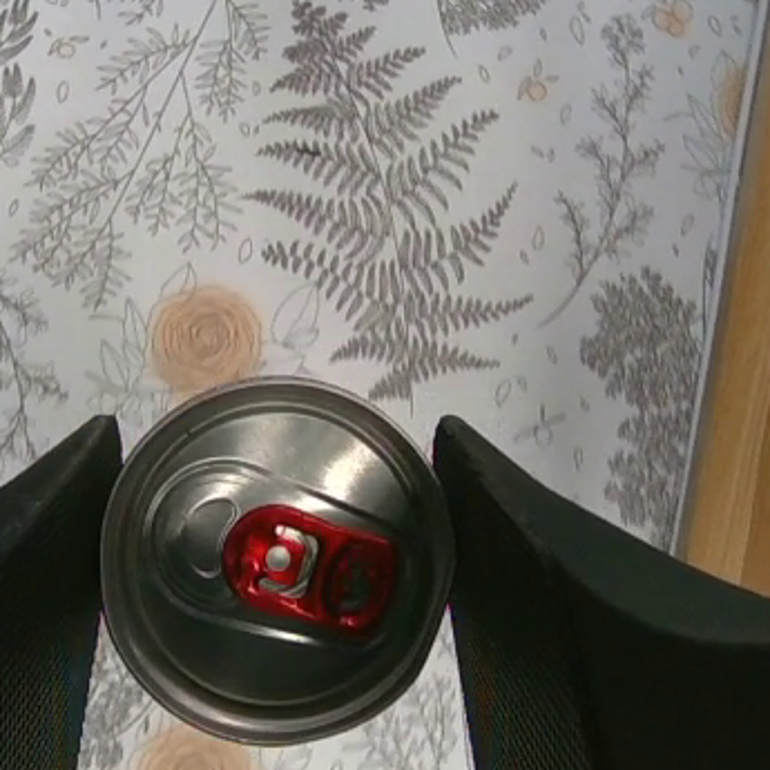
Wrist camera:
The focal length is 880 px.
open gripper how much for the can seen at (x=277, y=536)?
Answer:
Best guess: 4.9 centimetres.
